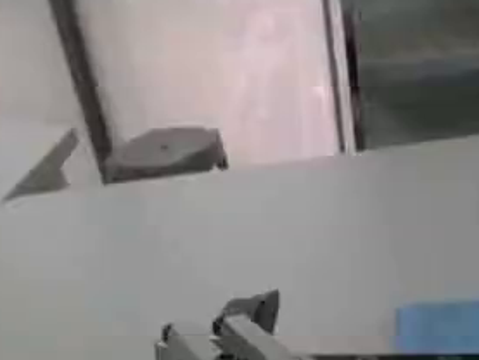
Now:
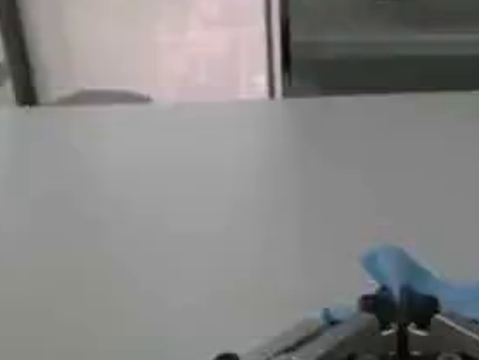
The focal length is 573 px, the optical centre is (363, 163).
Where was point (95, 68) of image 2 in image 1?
[164, 103]
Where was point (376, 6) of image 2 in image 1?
[442, 16]
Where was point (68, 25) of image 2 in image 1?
[134, 64]
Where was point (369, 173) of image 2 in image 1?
out of view
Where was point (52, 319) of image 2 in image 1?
out of view
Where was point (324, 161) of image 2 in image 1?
[424, 237]
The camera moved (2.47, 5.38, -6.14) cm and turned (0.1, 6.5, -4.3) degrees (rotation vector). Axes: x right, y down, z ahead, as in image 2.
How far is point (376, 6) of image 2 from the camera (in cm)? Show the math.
Match in image 1: (442, 16)
Lens distortion: small
With the camera's turn undone = (442, 16) rotated by (-0.1, -6.5, 4.3) degrees = (387, 22)
Shift in y = 22 - 6 = 16 px
Pixels from centre = 22 - 163 = -141 px
Depth = (focal length · move down - pixels from centre · move ahead) / shift = (573 · 5.38 - (-141) · (-6.14)) / 16 = (3082.74 - 865.74) / 16 = 2217 / 16 = 138.6 cm
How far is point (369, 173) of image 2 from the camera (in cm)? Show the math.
Match in image 1: out of view, so can't triangulate
Estimated depth ≈ 43.7 cm
